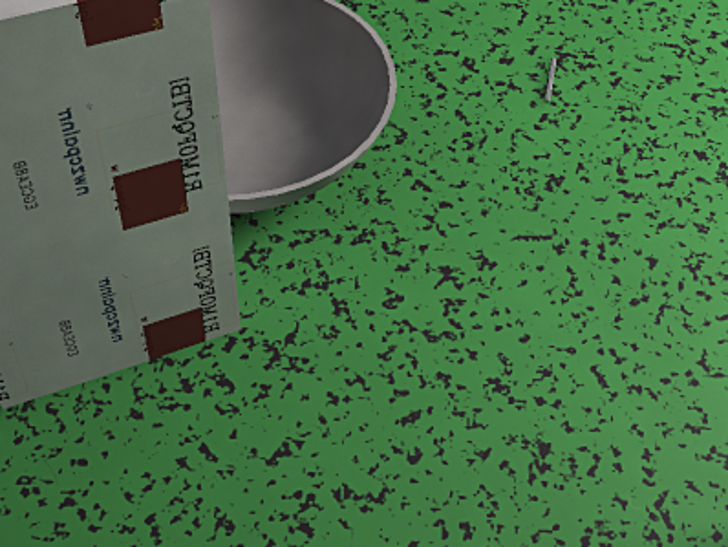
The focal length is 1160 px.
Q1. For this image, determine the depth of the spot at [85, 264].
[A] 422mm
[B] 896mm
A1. [A]

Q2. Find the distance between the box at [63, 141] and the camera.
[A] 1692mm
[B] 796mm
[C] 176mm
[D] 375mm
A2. [D]

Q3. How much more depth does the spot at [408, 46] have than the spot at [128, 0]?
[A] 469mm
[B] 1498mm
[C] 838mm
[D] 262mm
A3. [D]

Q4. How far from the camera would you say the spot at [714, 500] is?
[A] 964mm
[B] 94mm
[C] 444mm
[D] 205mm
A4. [C]

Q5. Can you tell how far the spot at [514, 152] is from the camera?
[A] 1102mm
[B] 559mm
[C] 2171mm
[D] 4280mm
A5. [B]

